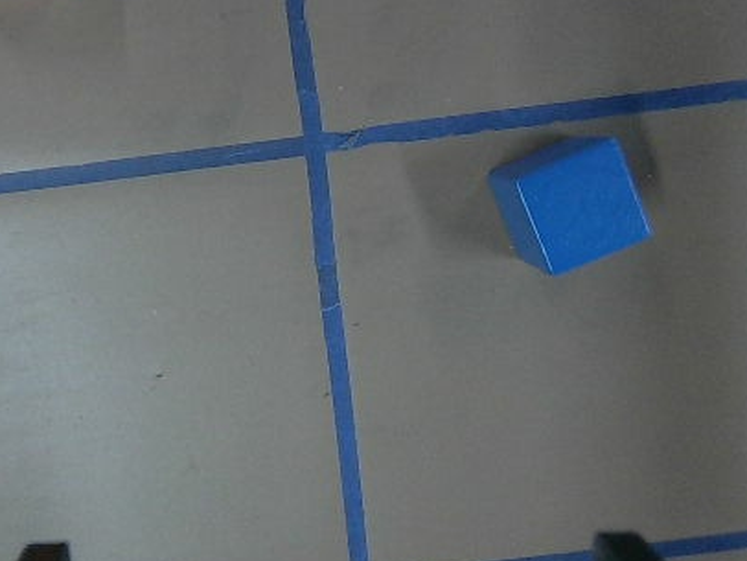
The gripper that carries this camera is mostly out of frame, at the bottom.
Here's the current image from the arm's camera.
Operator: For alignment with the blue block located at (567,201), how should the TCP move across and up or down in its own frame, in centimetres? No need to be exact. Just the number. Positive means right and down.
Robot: 12, -5
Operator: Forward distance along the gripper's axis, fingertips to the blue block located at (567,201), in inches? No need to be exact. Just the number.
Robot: 9
